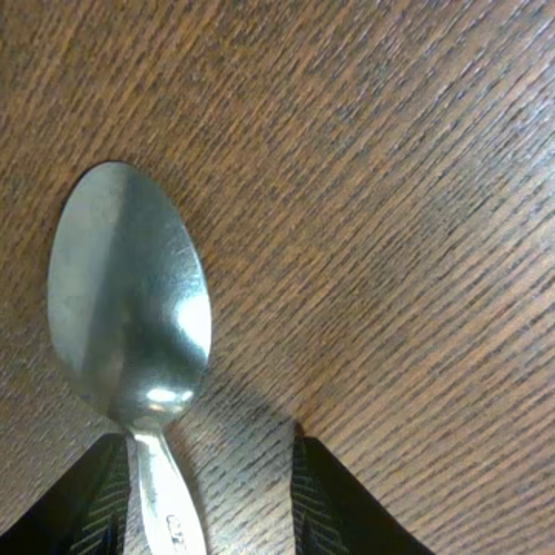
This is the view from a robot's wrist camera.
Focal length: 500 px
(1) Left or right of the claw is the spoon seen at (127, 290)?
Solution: left
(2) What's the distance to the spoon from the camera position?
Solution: 0.085 meters
